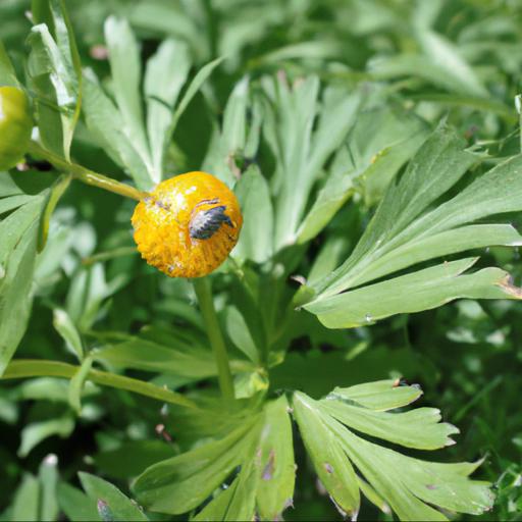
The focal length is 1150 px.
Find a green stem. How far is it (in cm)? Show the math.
Pixel: (214, 335)
Endpoints: (200, 277), (230, 398)
Span in the image = √((230 − 200)² + (398 − 277)²) = 125 px
Physical span ≈ 2.8 cm
Distance = focal length × physical span / span in the image = 1150 × 2.8 / 125 = 25.8 cm
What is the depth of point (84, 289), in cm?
32.1
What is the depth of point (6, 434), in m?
0.34
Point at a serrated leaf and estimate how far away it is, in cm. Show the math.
Pixel: (227, 460)
Endpoints: (144, 503), (291, 446)
Span in the image = √((291 − 144)² + (503 − 446)²) = 158 px
Physical span ≈ 3.3 cm
Distance = focal length × physical span / span in the image = 1150 × 3.3 / 158 = 24.0 cm
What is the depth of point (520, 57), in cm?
39.2
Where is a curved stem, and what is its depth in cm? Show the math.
Pixel: (87, 173)
Endpoints: (29, 148), (142, 199)
Span in the image = √((142 − 29)² + (199 − 148)²) = 124 px
Physical span ≈ 2.6 cm
Distance = focal length × physical span / span in the image = 1150 × 2.6 / 124 = 24.1 cm
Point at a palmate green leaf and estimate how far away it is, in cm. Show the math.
Pixel: (302, 144)
Endpoints: (279, 248), (316, 79)
Span in the image = √((316 − 279)² + (248 − 79)²) = 173 px
Physical span ≈ 4.5 cm
Distance = focal length × physical span / span in the image = 1150 × 4.5 / 173 = 29.9 cm
